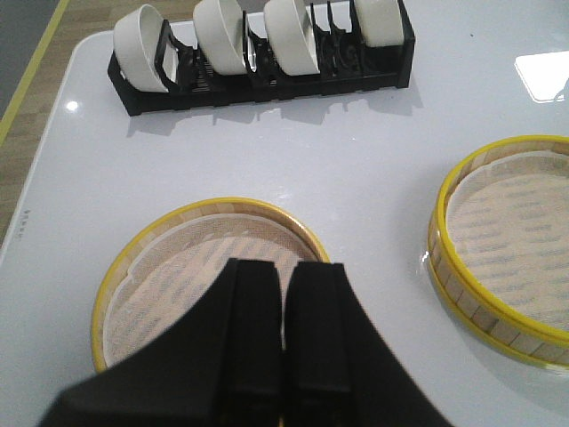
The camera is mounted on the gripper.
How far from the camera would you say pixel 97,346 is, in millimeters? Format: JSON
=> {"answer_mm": 380}
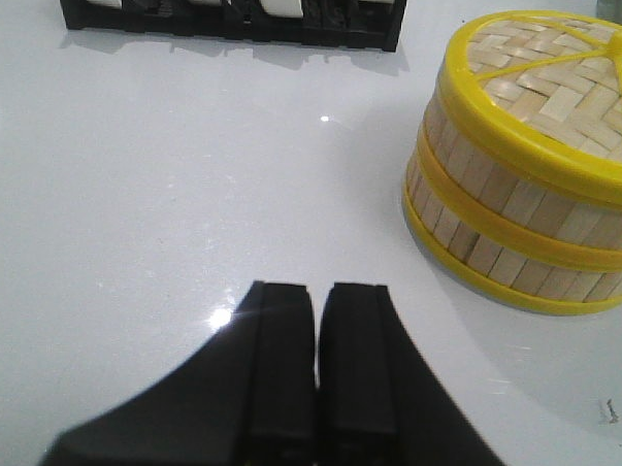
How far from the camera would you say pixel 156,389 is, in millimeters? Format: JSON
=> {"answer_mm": 75}
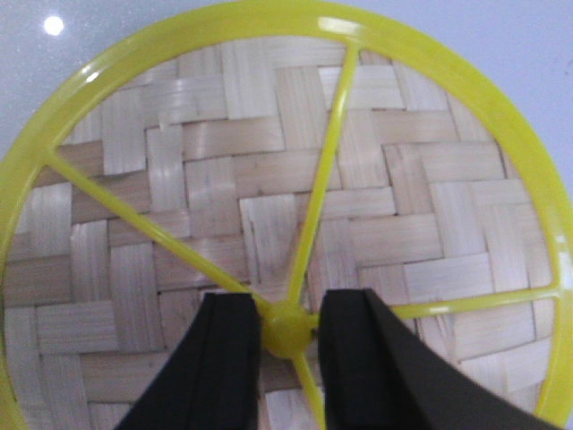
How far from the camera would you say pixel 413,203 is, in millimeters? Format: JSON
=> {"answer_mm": 146}
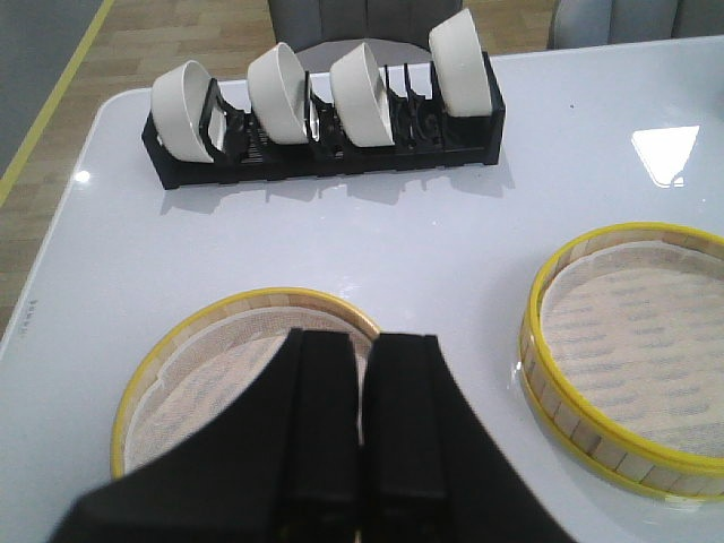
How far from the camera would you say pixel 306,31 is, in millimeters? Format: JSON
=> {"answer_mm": 1397}
